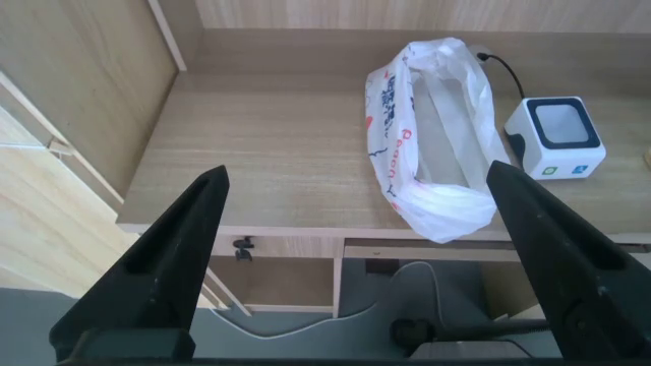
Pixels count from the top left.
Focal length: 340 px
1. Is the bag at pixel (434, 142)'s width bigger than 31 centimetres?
no
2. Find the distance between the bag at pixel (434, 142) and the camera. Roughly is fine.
about 52 centimetres
